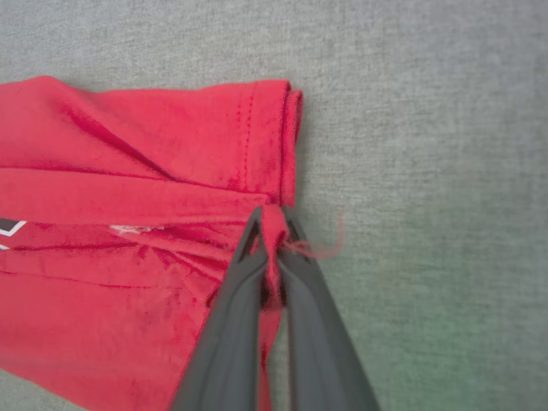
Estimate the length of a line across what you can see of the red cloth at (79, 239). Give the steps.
Real size ≈ 15.4 cm
Endpoints: (74, 402), (84, 91)
Size in the image = √((84 − 74)² + (402 − 91)²) = 311 px
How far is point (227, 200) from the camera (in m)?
0.116
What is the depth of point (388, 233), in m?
0.105
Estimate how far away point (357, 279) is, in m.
0.108
